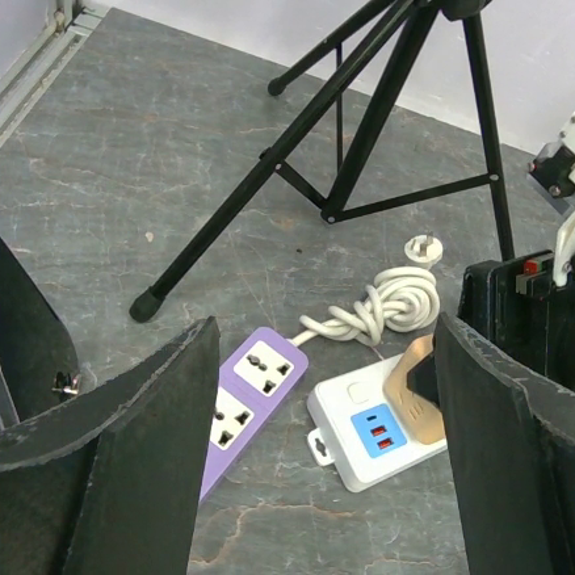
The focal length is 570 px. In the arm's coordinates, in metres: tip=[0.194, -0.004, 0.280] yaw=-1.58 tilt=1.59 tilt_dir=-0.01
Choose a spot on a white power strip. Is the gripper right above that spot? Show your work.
White power strip: at (360, 440)
Going straight down, the gripper lands at: (195, 569)
Offset right in the picture ≈ 0.099 m
Offset up in the picture ≈ 0.082 m
Picture right, in the arm's axes = (cos(yaw), sin(yaw)) = (cos(-1.58), sin(-1.58)) = (-0.009, -1.000)
Picture up, in the arm's axes = (-sin(yaw), cos(yaw)) = (1.000, -0.009)
Move = offset right × picture right + offset up × picture up = 0.099 × (-0.009, -1.000) + 0.082 × (1.000, -0.009) = (0.081, -0.100) m
Target = tip + move = (0.194, -0.004) + (0.081, -0.100) = (0.275, -0.104) m
Length of the move = √(0.081² + (-0.100)²) = 0.129 m
Lined up (within 0.02 m)? 0.129 ≥ 0.02, so no
